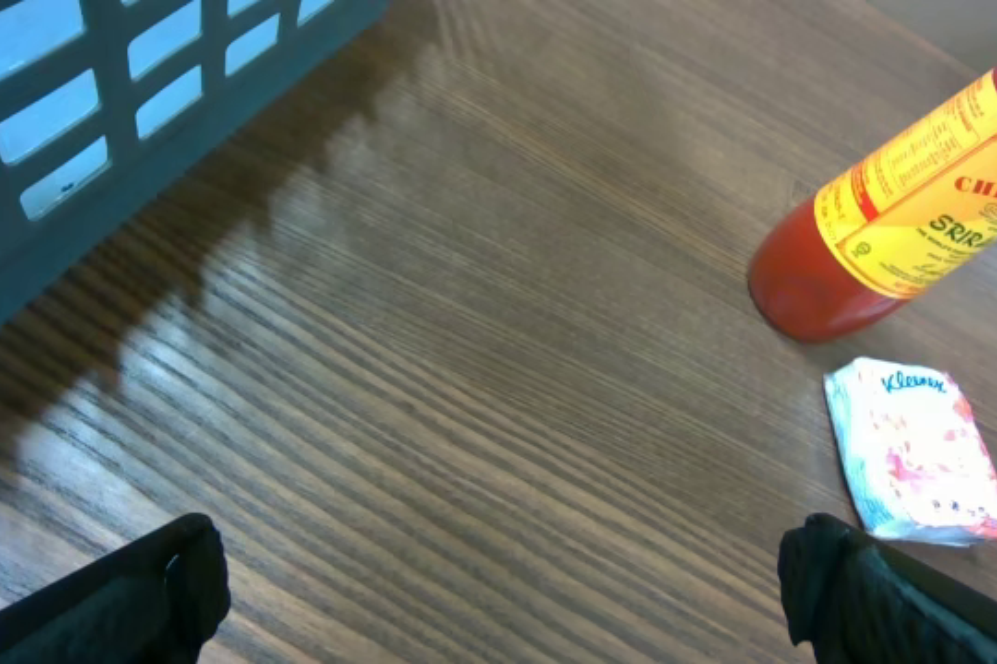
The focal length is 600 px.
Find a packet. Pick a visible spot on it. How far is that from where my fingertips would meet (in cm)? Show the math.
Where the fingertips would meet: at (508, 545), depth ≈ 9.5 cm
Packet: at (920, 471), depth ≈ 23.6 cm
Ahead = object depth - fingertip depth = 23.6 - 9.5 = 14.1 cm
Right of the fingertips ≈ 16.2 cm
Down from the fingertips ≈ 2.1 cm
Total distance = sqrt(ahead^2 + right^2 + down^2) = sqrt(14.1^2 + 16.2^2 + 2.1^2) = 21.6 cm
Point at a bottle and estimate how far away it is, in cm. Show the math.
Pixel: (977, 166)
Opposite edges: (911, 128), (992, 243)
Size in pixels = sqrt((992 - 911)^2 + (243 - 128)^2) = 141 px
Actual size ≈ 5.1 cm
Distance = focal length * actual size / size in pixels = 600 * 5.1 / 141 = 21.7 cm
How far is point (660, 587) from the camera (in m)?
0.21
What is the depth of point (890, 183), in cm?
22.1
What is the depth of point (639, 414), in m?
0.24
